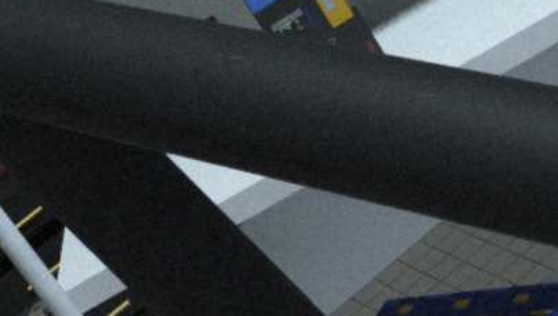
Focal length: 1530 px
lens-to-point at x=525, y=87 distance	21.9 in
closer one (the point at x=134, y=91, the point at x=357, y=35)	the point at x=134, y=91
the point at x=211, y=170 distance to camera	38.2 in
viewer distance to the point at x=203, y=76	24.0 in
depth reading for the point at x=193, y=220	28.0 in
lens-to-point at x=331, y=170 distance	23.0 in
